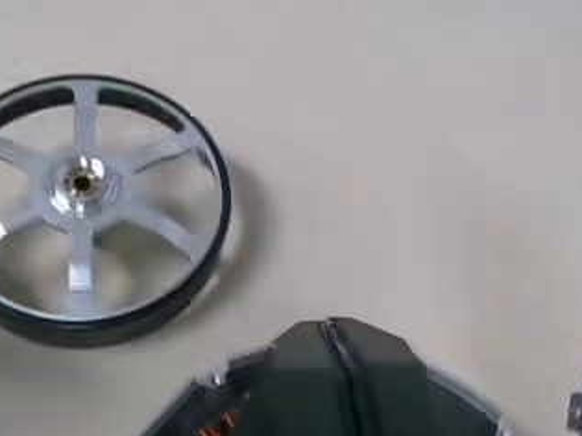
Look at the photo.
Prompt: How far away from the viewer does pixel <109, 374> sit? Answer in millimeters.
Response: The camera is 186 mm from pixel <109, 374>.

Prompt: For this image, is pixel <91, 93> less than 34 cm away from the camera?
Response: yes

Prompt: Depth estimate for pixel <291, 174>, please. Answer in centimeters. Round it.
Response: Roughly 24 cm from the viewpoint.

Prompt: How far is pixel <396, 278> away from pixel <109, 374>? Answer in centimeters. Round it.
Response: Around 9 cm.

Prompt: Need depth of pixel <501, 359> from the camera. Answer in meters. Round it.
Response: 0.20 m from the camera.

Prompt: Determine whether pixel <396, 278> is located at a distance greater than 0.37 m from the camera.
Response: no

